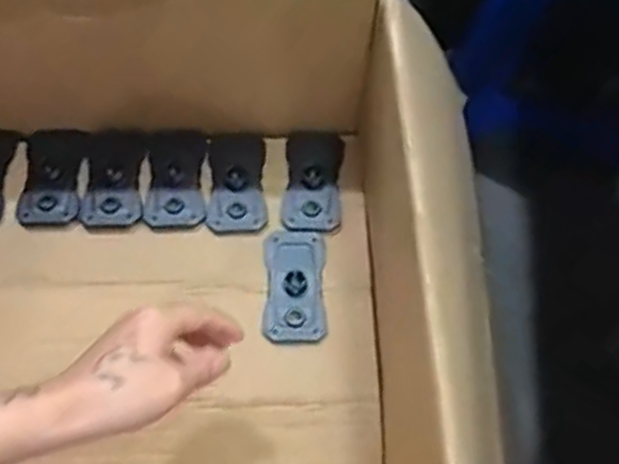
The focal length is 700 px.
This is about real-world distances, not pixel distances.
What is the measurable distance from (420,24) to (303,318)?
28.6 centimetres

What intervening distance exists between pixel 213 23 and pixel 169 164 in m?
0.171

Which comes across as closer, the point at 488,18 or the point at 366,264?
the point at 366,264

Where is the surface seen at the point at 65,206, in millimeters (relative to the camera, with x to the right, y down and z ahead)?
(-245, -25, 700)

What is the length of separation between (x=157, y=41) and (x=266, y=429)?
369mm

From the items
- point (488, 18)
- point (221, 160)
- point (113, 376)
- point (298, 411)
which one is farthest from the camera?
point (488, 18)

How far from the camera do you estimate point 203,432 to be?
0.627m

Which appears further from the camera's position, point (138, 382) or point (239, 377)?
point (239, 377)

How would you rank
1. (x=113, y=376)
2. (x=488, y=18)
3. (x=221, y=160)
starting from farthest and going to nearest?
(x=488, y=18) → (x=221, y=160) → (x=113, y=376)

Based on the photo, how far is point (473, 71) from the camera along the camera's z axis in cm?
92.4

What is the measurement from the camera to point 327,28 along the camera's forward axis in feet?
1.941

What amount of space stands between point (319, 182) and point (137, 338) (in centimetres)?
32.4

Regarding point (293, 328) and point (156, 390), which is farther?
point (293, 328)

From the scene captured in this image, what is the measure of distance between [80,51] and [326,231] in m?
0.290

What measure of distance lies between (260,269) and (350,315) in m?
0.099

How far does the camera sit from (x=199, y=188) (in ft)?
2.341

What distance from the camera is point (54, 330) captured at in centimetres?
67.5

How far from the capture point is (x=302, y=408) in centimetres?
64.6

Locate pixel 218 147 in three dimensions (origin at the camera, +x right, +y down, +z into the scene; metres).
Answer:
(-0.096, -0.090, 0.740)

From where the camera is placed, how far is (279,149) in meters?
0.739

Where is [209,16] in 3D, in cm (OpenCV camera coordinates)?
(-8.5, -18.5, 59.7)

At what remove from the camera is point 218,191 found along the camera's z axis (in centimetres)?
71.0

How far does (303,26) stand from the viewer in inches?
23.29
